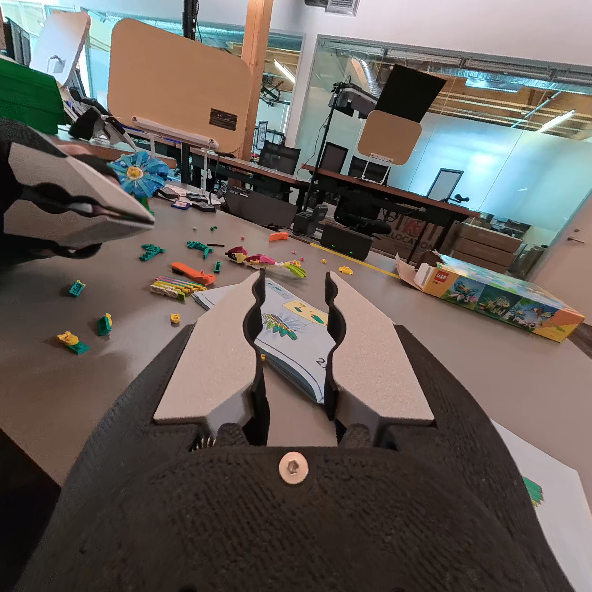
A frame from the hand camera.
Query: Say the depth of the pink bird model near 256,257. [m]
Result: I'd estimate 0.412m.
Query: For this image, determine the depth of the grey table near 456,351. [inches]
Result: Depth: 13.6in.
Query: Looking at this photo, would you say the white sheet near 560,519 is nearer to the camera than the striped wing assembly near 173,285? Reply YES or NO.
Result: YES.
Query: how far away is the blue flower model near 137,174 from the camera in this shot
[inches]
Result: It's roughly 19.0in from the lens.
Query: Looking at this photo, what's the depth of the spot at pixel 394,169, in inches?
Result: It's roughly 136.8in from the lens.
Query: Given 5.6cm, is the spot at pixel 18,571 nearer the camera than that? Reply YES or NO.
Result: NO.
